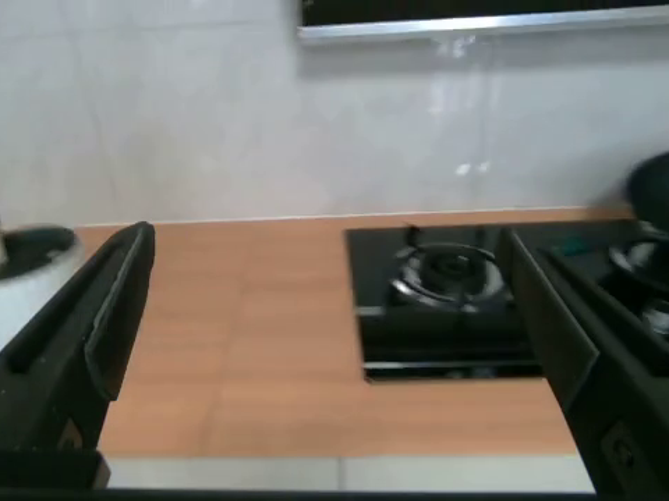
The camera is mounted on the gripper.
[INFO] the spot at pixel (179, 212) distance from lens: 100 centimetres
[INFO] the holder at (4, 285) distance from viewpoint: 44 centimetres
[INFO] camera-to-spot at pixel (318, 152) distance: 95 centimetres
